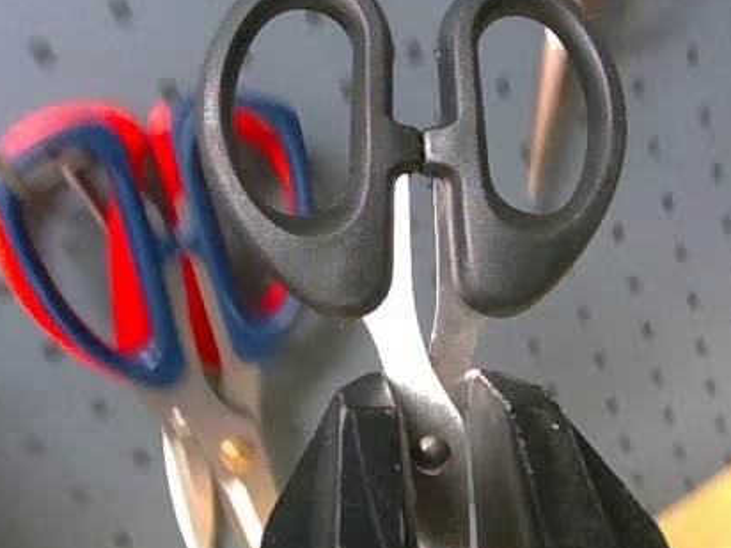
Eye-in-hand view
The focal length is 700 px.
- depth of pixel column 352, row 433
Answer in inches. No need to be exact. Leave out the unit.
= 3
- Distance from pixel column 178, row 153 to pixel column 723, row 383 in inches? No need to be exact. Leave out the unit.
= 10
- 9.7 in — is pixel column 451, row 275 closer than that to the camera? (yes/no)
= yes
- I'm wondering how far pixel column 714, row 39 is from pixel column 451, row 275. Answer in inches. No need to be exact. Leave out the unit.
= 8
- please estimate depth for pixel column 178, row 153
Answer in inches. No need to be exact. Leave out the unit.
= 7
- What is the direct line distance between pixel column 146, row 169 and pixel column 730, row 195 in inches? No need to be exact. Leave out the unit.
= 9
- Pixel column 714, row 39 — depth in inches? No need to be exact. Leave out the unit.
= 10
